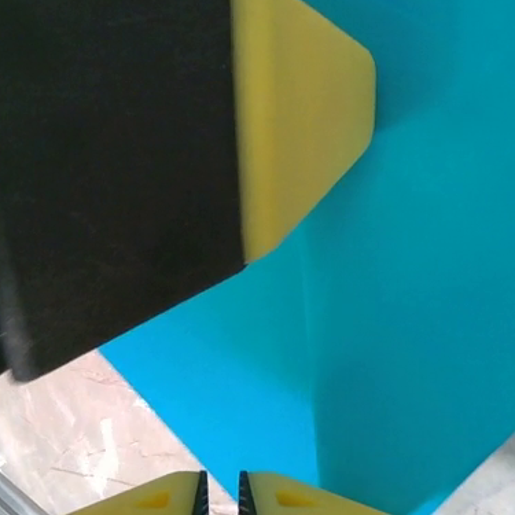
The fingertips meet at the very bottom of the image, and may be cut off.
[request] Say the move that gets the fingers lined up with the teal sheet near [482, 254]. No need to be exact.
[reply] 4 cm to the right and 4 cm up
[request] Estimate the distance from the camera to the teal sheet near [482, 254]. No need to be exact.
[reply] roughly 9 cm
